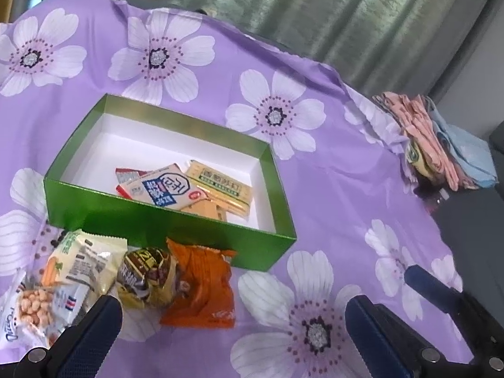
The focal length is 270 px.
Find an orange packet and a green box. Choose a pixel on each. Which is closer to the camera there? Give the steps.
Orange packet: pixel (203, 287), depth ≈ 23.1 cm
Green box: pixel (166, 225), depth ≈ 25.9 cm
Comparison: 23.1 < 25.9
Closer to the camera: orange packet
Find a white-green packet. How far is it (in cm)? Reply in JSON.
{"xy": [82, 258], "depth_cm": 21.6}
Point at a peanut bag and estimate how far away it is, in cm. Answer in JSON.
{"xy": [30, 314], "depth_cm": 14.8}
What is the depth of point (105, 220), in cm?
24.8
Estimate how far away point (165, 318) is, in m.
0.22
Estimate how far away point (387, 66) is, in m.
1.00
